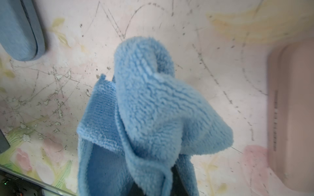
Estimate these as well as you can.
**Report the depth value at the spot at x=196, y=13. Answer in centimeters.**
13.5 cm

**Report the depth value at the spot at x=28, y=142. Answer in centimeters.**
27.1 cm

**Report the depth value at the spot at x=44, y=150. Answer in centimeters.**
26.5 cm

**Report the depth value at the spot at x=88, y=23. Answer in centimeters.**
16.6 cm

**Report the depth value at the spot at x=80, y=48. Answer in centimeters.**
17.9 cm

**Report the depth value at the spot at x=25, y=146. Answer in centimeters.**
27.7 cm

